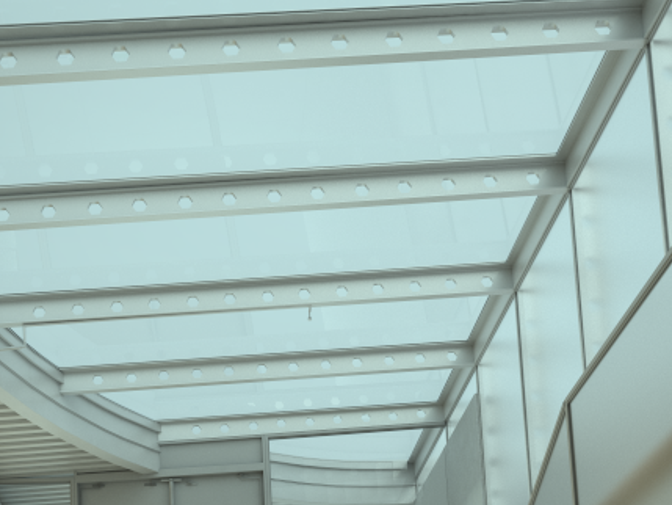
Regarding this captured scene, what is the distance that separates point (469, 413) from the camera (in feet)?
42.6

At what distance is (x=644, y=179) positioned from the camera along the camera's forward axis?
8.15 m

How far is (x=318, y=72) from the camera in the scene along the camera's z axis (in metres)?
8.54

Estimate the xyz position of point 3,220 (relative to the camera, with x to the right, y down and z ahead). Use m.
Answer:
(-2.29, -0.19, 9.72)

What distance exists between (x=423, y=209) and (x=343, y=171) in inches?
36.6

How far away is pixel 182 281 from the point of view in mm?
10970

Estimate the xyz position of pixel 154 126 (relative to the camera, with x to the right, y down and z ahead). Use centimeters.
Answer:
(-112, -73, 886)

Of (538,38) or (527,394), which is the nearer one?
(538,38)

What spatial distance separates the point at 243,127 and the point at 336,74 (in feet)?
2.49

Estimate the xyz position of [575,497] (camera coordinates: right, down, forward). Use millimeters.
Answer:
(646, 636, 3562)

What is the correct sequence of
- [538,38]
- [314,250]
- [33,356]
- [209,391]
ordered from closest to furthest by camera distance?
1. [538,38]
2. [314,250]
3. [33,356]
4. [209,391]

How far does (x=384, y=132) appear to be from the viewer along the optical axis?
30.4ft

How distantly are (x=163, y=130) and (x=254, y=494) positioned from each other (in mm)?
5902

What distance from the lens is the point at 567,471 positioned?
3658 millimetres

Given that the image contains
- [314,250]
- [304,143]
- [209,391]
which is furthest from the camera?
[209,391]

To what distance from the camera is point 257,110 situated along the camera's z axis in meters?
8.84

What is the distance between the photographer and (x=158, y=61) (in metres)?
7.90

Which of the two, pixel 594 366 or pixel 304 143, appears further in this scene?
pixel 304 143

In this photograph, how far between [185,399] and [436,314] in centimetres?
288

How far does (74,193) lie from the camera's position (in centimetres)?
940

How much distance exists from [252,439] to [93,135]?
5.89 metres

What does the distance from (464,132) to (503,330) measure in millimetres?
2799
